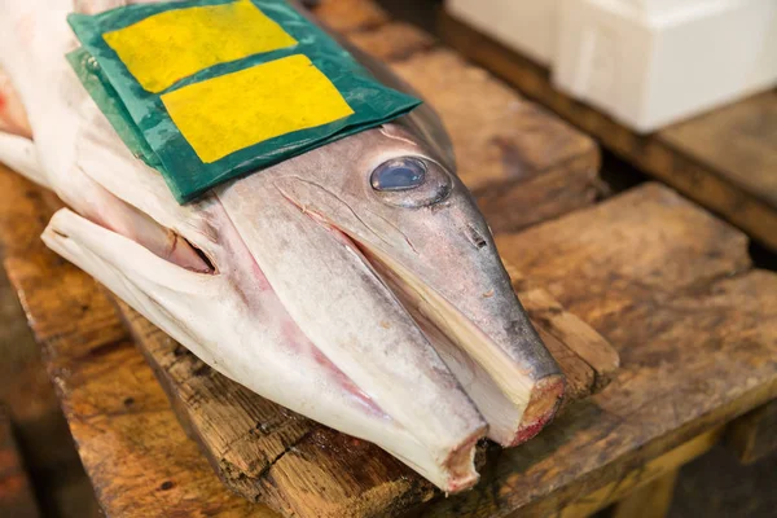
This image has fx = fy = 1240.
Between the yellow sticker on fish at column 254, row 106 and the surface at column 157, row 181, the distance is 10.3 cm.
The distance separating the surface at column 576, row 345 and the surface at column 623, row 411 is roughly 7.7 cm.
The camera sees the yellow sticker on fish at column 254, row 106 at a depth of 103.7 cm.
